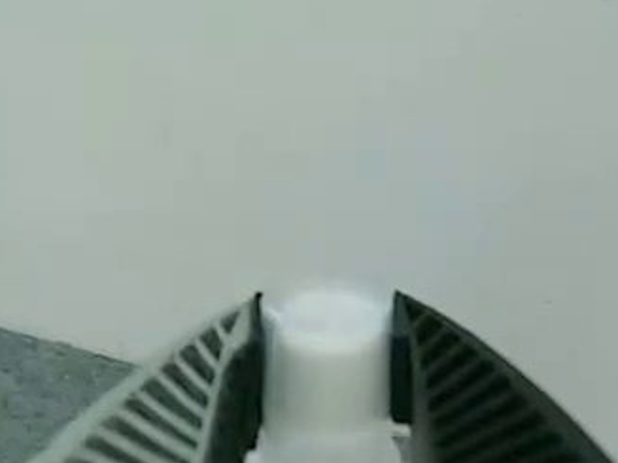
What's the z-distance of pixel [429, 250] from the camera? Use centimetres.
57.2 centimetres.
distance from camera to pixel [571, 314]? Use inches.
24.0 inches.
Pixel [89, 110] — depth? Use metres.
0.502 metres.
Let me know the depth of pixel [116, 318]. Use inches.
22.2 inches.
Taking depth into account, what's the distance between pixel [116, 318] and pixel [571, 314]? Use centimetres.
31.7 centimetres.
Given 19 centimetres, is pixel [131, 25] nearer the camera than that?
Nope.
